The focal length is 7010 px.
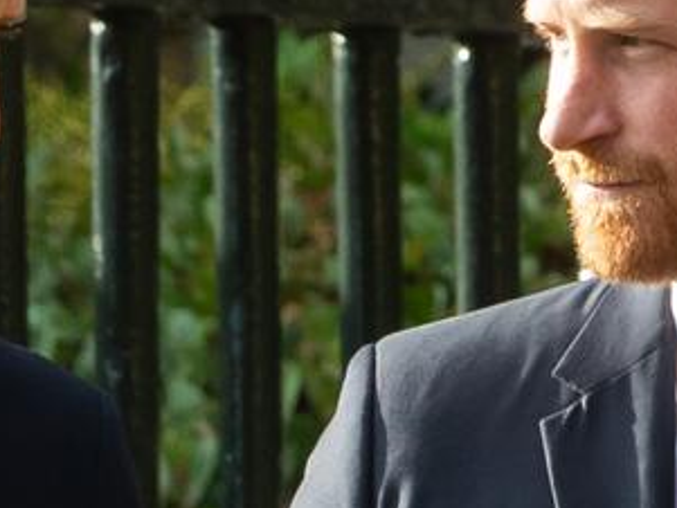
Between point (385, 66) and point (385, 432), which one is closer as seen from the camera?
point (385, 432)

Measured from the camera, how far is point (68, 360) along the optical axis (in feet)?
38.4

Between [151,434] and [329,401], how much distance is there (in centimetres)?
247

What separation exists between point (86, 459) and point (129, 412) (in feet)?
7.22

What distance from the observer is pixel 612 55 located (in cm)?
689

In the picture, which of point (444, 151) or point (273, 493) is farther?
point (444, 151)

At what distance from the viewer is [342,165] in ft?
31.3

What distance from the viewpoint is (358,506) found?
7.06 metres

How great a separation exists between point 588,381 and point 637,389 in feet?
0.27

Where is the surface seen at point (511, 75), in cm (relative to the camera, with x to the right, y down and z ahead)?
(24, -25, 987)

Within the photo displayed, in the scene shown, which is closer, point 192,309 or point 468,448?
point 468,448

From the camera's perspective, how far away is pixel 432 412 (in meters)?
7.14

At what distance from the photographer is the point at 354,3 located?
9.31 metres

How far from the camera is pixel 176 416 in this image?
1147 cm

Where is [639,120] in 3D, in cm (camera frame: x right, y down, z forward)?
(29, -13, 681)

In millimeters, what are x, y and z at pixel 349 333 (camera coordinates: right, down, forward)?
(15, 108, 9524)

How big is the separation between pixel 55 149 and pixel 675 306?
5.45 m

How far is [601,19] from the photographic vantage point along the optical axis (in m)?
6.84

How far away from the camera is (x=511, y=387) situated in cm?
716

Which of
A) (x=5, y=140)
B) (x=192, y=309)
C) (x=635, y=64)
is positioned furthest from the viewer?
(x=192, y=309)

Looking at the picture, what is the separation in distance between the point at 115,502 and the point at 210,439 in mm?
4767

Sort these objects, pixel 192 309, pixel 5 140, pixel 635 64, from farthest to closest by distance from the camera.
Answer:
pixel 192 309 → pixel 5 140 → pixel 635 64

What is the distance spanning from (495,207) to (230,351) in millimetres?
733
